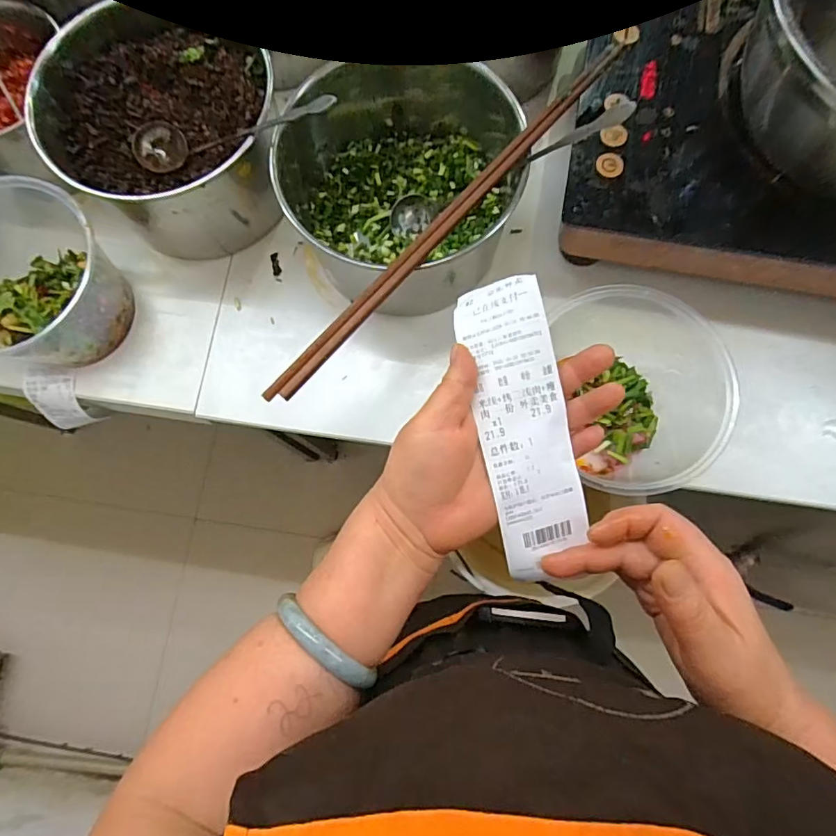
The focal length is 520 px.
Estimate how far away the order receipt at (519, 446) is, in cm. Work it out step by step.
Endpoints: (477, 288), (543, 576)
Physical size: about 18.2 cm
Size in the image = sqrt((543 - 477)^2 + (576 - 288)^2) = 295 px
Distance = focal length * physical size / size in the image = 520 * 18.2 / 295 = 32.1 cm
